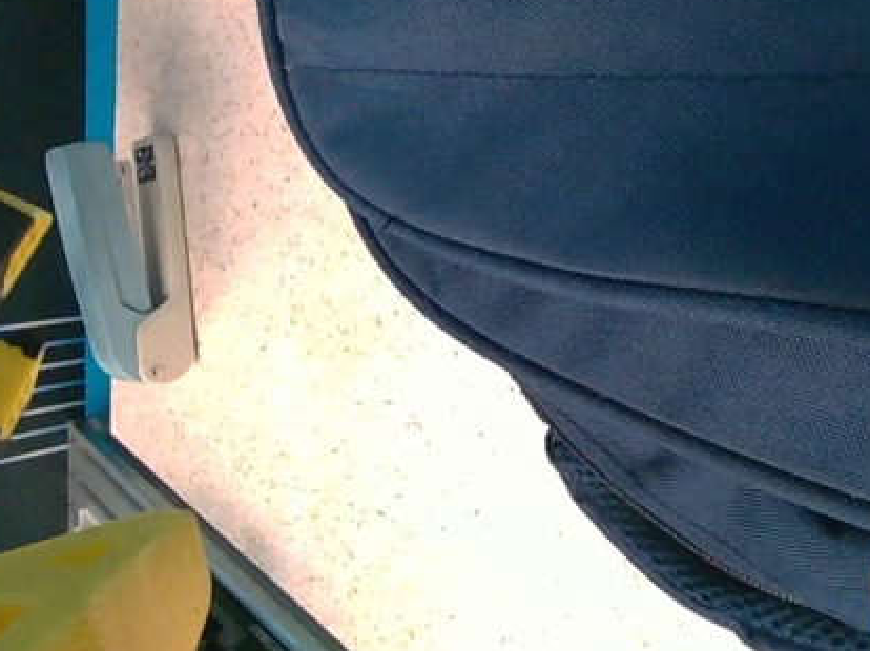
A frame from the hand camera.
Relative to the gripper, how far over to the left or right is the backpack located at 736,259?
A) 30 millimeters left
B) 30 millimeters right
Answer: B)
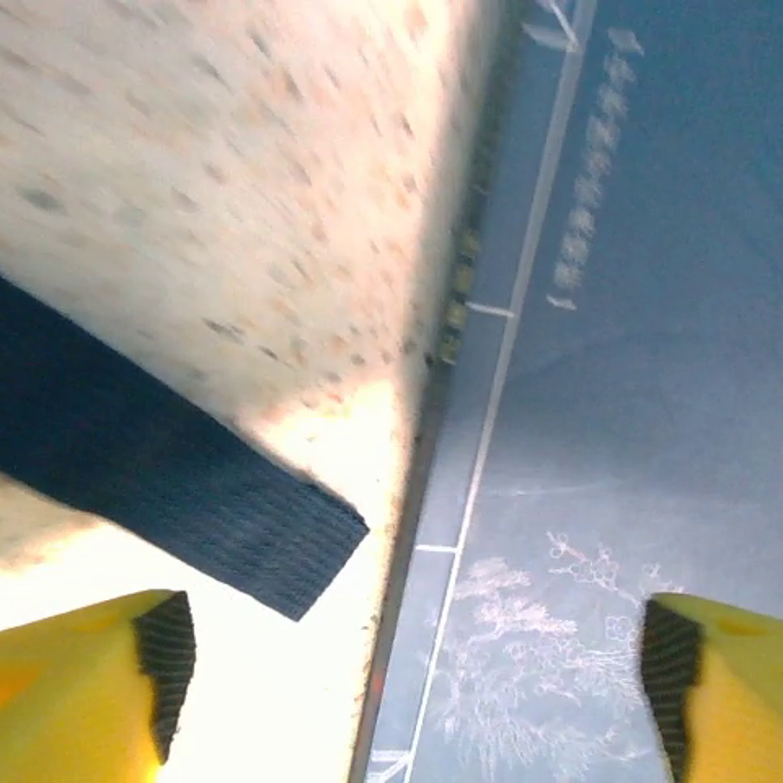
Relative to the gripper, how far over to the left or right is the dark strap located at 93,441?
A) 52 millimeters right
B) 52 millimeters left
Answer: B)
